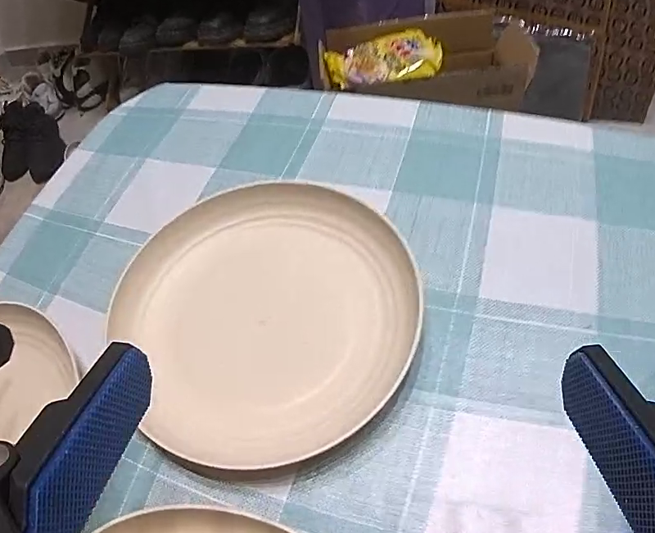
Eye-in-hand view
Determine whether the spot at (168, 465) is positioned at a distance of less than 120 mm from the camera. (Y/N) N
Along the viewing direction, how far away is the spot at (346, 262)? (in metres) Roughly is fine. 0.33 m.
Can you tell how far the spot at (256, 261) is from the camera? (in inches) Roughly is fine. Maybe 13 in.
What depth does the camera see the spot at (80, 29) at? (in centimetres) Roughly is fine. It's roughly 146 cm from the lens.
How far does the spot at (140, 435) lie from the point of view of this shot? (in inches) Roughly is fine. Somewhere near 11 in.
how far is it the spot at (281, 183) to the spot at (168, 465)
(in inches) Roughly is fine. Estimated: 8 in.
